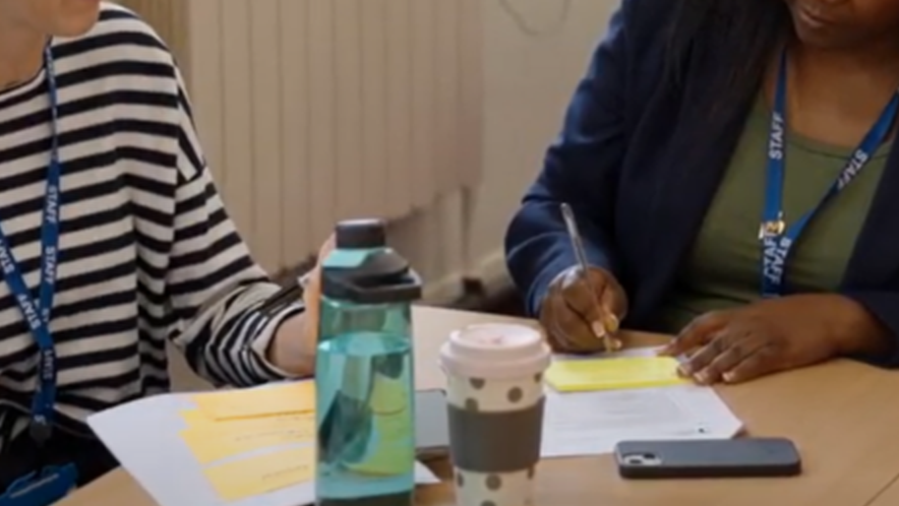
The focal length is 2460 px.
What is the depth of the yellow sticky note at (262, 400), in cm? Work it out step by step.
Edges: (196, 404), (315, 397)
True span ~ 10.2 cm
Apparent span = sqrt((315 - 196)**2 + (404 - 397)**2) = 119 px
Distance = focal length * true span / apparent span = 2460 * 10.2 / 119 = 210.9 cm
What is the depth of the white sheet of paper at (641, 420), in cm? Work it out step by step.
Edges: (541, 433), (742, 424)
True span ~ 17.2 cm
Apparent span = sqrt((742 - 541)**2 + (433 - 424)**2) = 201 px
Distance = focal length * true span / apparent span = 2460 * 17.2 / 201 = 210.5 cm
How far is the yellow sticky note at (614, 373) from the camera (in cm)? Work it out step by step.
Edges: (545, 376), (680, 370)
True span ~ 12.1 cm
Apparent span = sqrt((680 - 545)**2 + (376 - 370)**2) = 135 px
Distance = focal length * true span / apparent span = 2460 * 12.1 / 135 = 220.5 cm
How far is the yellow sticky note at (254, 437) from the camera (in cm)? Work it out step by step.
Edges: (184, 441), (314, 434)
True span ~ 10.7 cm
Apparent span = sqrt((314 - 184)**2 + (441 - 434)**2) = 130 px
Distance = focal length * true span / apparent span = 2460 * 10.7 / 130 = 202.5 cm
